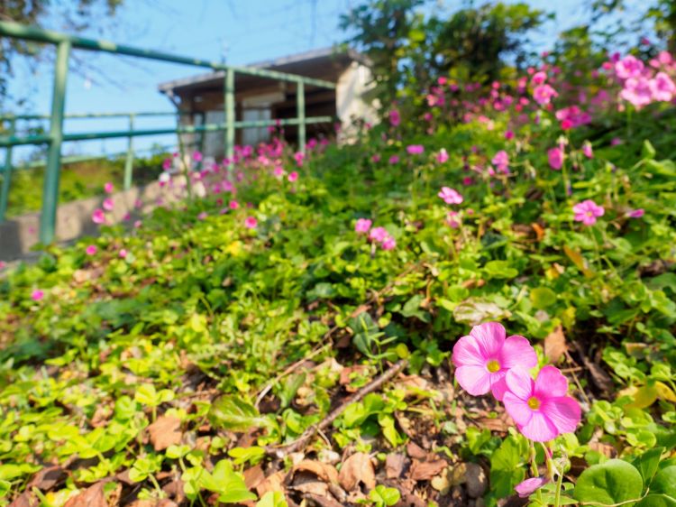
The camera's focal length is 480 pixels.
Need the cluster of pink flowers at pixel column 516, row 382's length. (Unit: millimeters)
=> 47
Can you tell how far the pink flower at pixel column 489, row 358 is from the camera (millimeters)?
=> 164
Grasp planning: width of the pink flower at pixel column 489, row 358 (millimeters)?
=> 27
Please estimate how far the cluster of pink flowers at pixel column 516, row 382 lies from the pink flower at pixel column 489, row 358. (Unit: millimeters)
=> 12
How far away does the cluster of pink flowers at pixel column 516, row 382 sit from the point where this was shot (millimeters)?
=> 156
